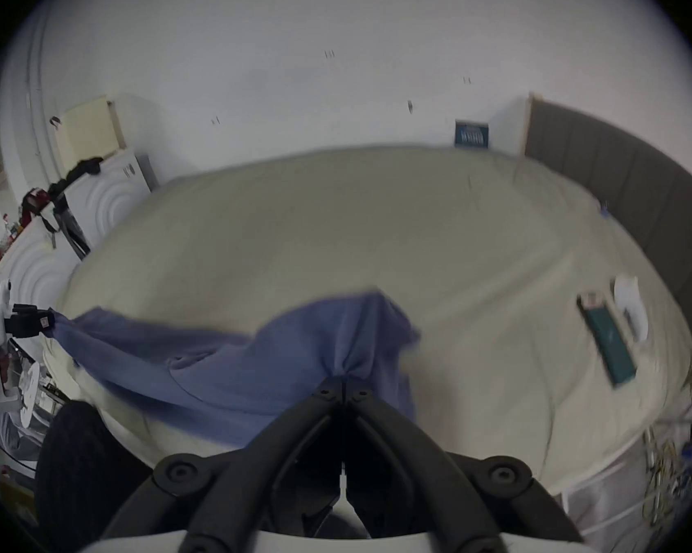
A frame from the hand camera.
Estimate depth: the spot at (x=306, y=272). 35.8 cm.
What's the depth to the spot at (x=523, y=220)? 40.0 cm.
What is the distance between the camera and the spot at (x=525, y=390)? 18.9 cm.
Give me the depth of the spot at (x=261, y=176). 74.9 cm.
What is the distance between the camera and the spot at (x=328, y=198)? 53.2 cm.
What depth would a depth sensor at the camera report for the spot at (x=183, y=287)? 36.4 cm.
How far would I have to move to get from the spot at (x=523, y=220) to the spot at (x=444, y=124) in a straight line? 76.7 cm.
